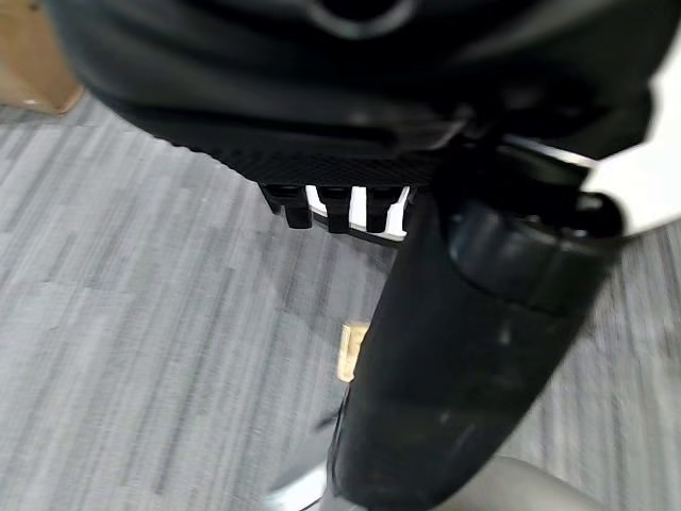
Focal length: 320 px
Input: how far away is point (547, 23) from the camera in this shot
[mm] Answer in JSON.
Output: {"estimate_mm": 40}
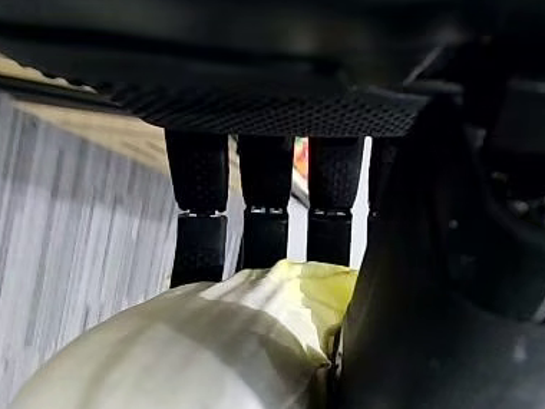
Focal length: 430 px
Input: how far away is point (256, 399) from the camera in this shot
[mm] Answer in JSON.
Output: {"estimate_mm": 78}
